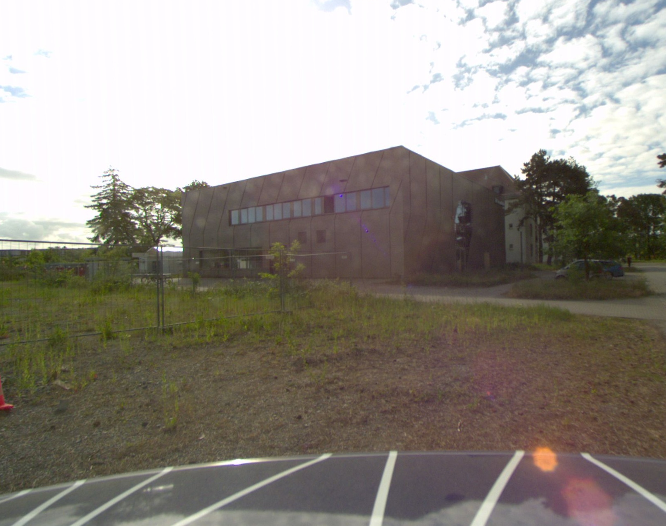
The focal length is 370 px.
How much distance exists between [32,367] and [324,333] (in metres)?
5.04

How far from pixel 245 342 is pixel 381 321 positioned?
3.39 m

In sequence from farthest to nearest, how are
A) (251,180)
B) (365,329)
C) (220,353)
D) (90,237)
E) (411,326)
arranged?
(90,237) → (251,180) → (411,326) → (365,329) → (220,353)

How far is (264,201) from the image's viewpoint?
1483 inches

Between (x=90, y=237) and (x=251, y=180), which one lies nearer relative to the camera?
(x=251, y=180)

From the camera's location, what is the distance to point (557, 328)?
25.1 feet

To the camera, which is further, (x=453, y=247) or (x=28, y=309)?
(x=453, y=247)

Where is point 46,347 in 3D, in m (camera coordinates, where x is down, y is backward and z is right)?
(1.78, -9.10, -5.95)

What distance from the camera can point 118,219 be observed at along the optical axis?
80.7m

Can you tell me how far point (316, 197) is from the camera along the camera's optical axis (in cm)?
3326

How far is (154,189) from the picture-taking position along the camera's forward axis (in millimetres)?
83463

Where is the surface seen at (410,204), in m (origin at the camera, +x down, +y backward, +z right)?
(-4.40, -27.79, 6.02)

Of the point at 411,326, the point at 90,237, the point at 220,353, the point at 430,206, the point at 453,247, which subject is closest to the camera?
the point at 220,353

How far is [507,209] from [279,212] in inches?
1412

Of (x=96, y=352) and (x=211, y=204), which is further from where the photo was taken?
(x=211, y=204)

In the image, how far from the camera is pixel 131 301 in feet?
61.6

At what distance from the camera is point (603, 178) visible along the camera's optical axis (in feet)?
54.0

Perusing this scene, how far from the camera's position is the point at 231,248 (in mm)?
41252

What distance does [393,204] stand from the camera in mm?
27927

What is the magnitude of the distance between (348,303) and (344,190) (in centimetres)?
1887

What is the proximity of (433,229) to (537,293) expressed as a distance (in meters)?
17.8

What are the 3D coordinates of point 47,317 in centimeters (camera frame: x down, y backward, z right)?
(179, -1407, -916)

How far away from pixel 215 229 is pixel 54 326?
3209 cm
